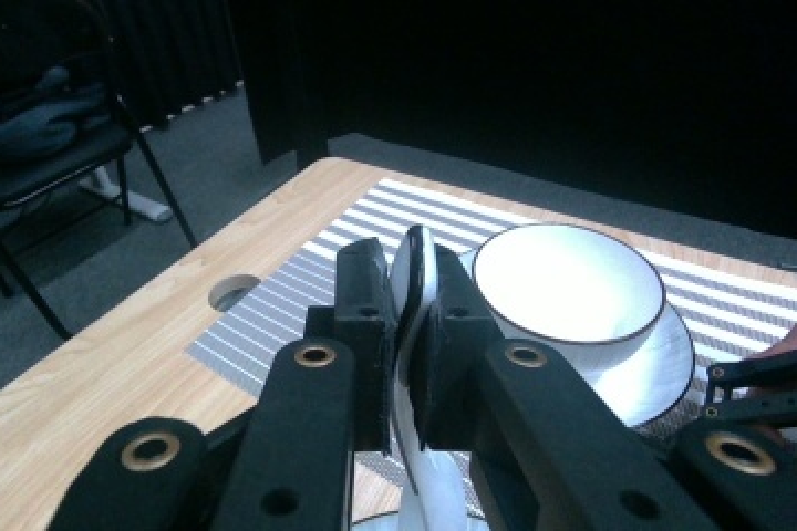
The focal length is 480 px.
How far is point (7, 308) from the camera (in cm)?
137.0
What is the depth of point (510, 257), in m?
0.342
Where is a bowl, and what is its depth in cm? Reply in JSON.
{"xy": [567, 279], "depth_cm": 34.2}
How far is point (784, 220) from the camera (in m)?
1.111
